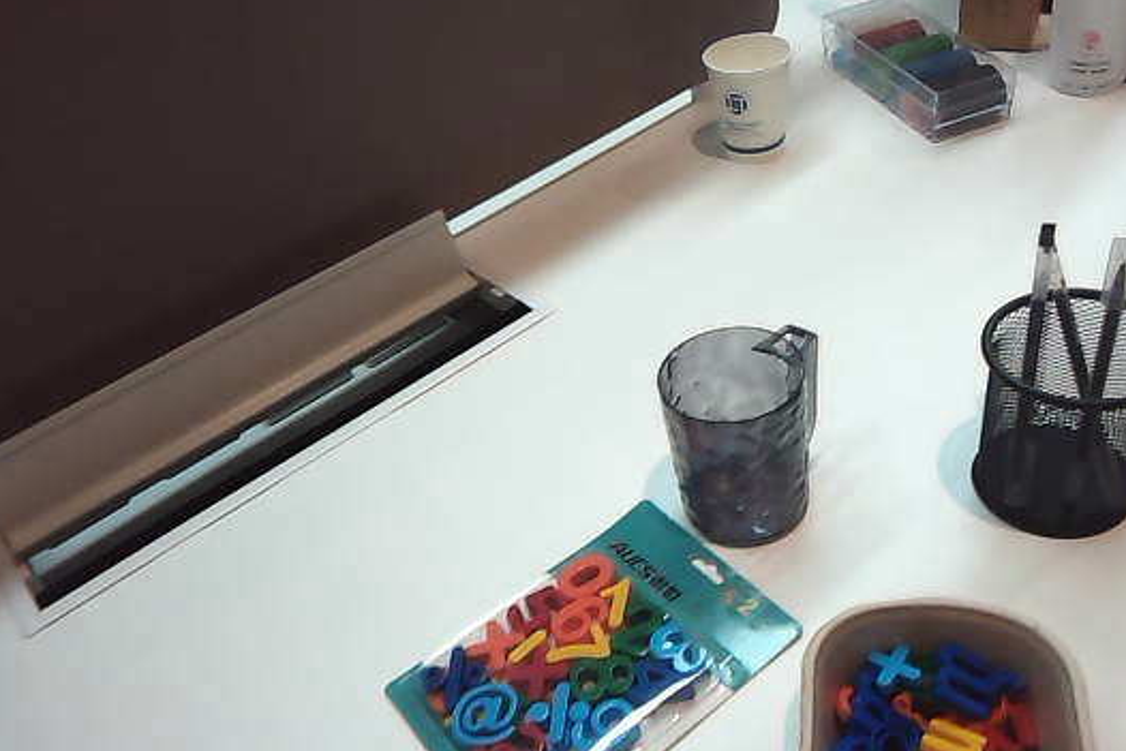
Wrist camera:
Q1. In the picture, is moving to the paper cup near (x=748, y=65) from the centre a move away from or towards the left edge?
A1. Away from

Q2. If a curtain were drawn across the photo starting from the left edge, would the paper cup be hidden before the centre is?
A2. No

